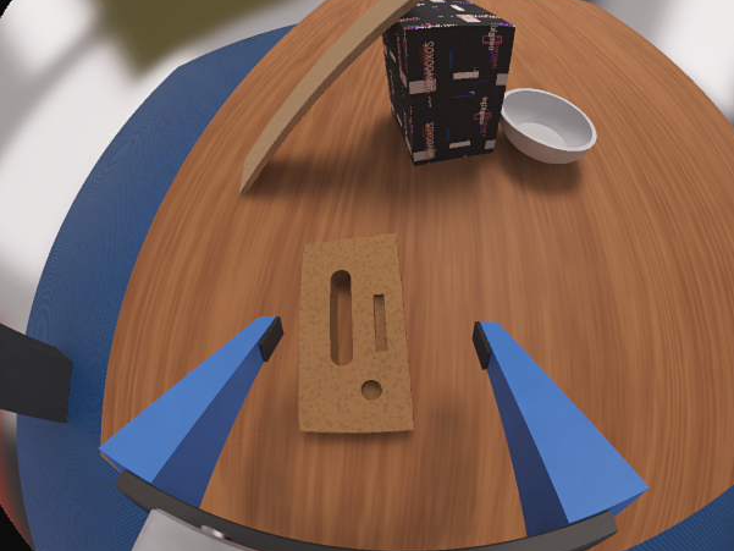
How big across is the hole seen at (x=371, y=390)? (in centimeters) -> about 1 centimetre
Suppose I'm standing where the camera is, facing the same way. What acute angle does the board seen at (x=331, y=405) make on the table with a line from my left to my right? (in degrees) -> about 88°
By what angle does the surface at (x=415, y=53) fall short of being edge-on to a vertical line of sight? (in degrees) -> about 0°
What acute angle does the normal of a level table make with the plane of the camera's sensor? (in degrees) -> about 64°
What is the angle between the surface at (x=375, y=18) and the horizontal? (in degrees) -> about 37°
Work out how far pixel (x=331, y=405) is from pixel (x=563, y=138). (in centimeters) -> about 28 centimetres
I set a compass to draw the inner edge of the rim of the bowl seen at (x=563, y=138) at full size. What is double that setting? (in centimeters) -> about 8 centimetres
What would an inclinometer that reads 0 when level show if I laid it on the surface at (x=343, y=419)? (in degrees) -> about 0°
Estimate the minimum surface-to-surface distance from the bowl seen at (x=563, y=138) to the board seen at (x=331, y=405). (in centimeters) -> about 12 centimetres
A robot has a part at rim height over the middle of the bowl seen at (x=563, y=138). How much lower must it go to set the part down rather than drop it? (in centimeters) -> about 3 centimetres
